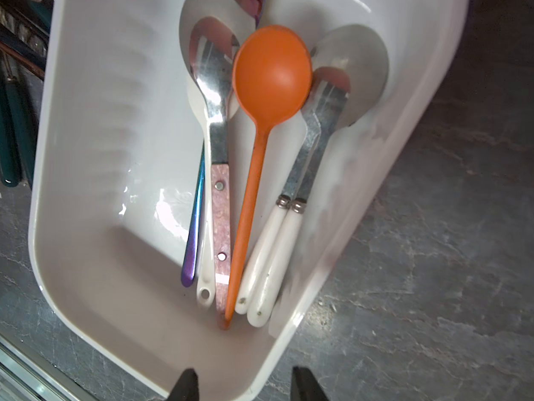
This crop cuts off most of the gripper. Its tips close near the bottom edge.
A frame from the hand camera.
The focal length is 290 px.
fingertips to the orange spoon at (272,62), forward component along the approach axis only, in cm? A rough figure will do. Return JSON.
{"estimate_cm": 10}
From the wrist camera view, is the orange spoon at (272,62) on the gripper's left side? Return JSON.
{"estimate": false}
